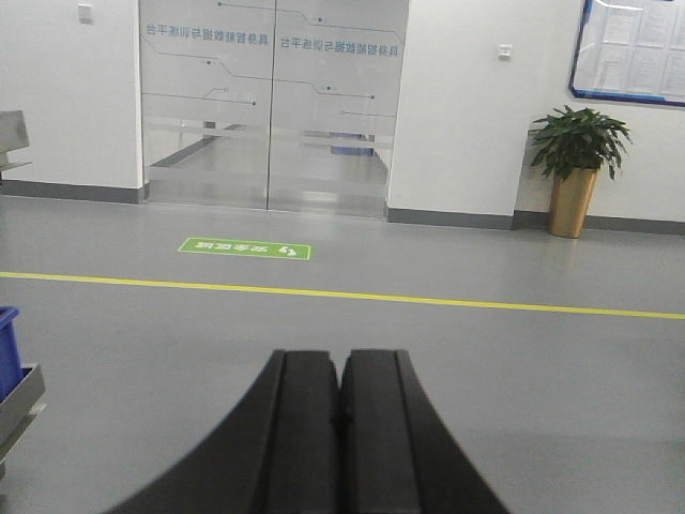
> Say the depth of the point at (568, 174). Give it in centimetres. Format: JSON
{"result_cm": 379.4}
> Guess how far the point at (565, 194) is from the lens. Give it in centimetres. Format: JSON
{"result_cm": 389.5}
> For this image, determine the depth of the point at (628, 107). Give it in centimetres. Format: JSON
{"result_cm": 401.2}
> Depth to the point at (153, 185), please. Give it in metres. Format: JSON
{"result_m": 3.969}
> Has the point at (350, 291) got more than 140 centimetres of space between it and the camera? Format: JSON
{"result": true}
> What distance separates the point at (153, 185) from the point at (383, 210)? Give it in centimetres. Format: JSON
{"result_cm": 175.1}
